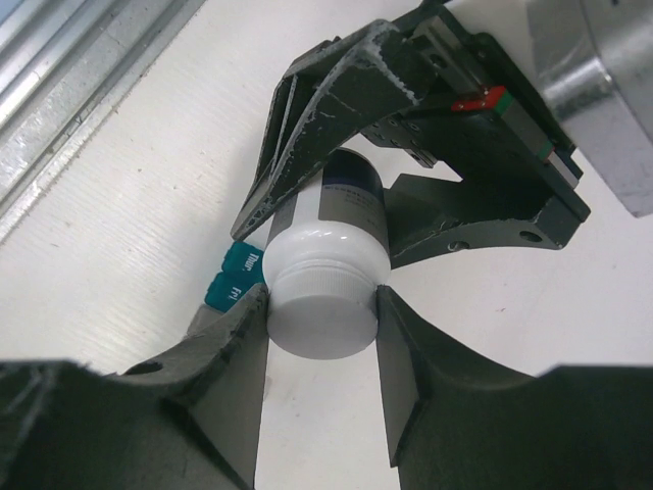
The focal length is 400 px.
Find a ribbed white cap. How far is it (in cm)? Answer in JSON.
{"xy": [321, 296], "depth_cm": 12.7}
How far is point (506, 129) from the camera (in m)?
0.12
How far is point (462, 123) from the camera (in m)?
0.13
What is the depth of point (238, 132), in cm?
33.4
